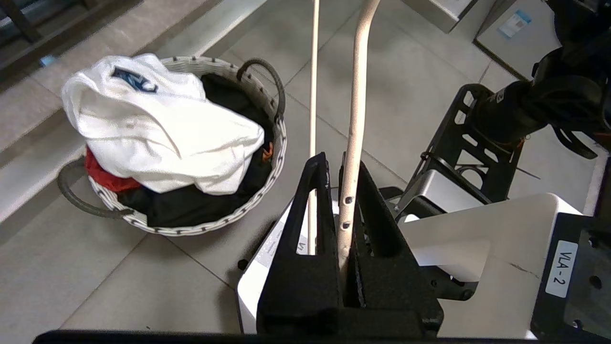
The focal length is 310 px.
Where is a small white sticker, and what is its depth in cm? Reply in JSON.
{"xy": [559, 280], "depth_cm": 20.4}
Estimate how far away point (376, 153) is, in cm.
107.4
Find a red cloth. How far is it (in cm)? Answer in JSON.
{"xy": [117, 184], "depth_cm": 54.1}
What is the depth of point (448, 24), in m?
1.31
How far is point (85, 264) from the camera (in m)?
0.76
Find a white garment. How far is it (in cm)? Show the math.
Pixel: (168, 140)
Endpoints: (132, 176), (184, 73)
Apparent size = √((184 - 132)² + (176 - 73)²) = 115 px
True size ≈ 19.4 cm
Depth = focal length · true size / apparent size = 310 · 19.4 / 115 = 52.3 cm
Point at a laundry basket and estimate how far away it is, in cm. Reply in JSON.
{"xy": [200, 66], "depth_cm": 64.2}
